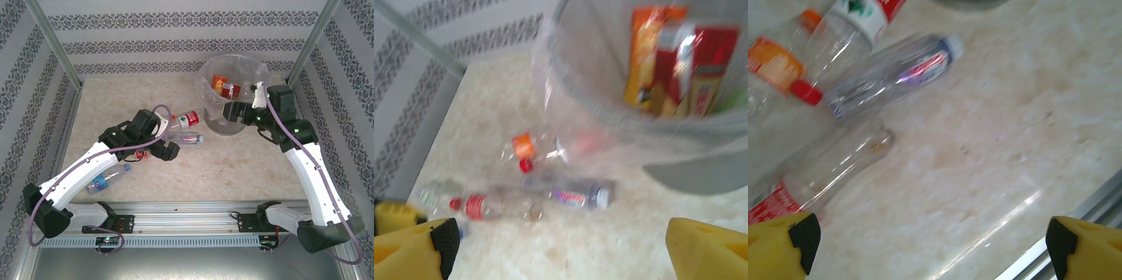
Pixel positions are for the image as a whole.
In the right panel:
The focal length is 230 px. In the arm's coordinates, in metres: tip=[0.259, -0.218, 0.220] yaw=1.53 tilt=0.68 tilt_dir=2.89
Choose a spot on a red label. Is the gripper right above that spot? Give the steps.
Red label: pixel (774, 204)
Going straight down, the gripper lands at: (906, 201)
Error right in the picture ≈ -0.128 m
Error up in the picture ≈ 0.000 m
Picture right, in the arm's axes = (cos(yaw), sin(yaw)) = (cos(1.53), sin(1.53)) = (0.041, 0.999)
Picture up, in the arm's axes = (-sin(yaw), cos(yaw)) = (-0.999, 0.041)
Move = error right × picture right + error up × picture up = -0.128 × (0.041, 0.999) + 0.000 × (-0.999, 0.041) = (-0.005, -0.128) m
Goal = tip + move = (0.259, -0.218) + (-0.005, -0.128) = (0.254, -0.346) m
Distance to move = √((-0.005)² + (-0.128)²) = 0.128 m
Lined up (within 0.02 m)? 0.128 ≥ 0.02, so no
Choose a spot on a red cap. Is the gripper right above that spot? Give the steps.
Red cap: pixel (807, 92)
Going straight down, the gripper lands at: (906, 201)
Error right in the picture ≈ -0.116 m
Error up in the picture ≈ 0.119 m
Picture right, in the arm's axes = (cos(yaw), sin(yaw)) = (cos(1.53), sin(1.53)) = (0.041, 0.999)
Picture up, in the arm's axes = (-sin(yaw), cos(yaw)) = (-0.999, 0.041)
Move = error right × picture right + error up × picture up = -0.116 × (0.041, 0.999) + 0.119 × (-0.999, 0.041) = (-0.124, -0.111) m
Goal = tip + move = (0.259, -0.218) + (-0.124, -0.111) = (0.135, -0.329) m
Distance to move = √((-0.124)² + (-0.111)²) = 0.166 m
Lined up (within 0.02 m)? 0.166 ≥ 0.02, so no
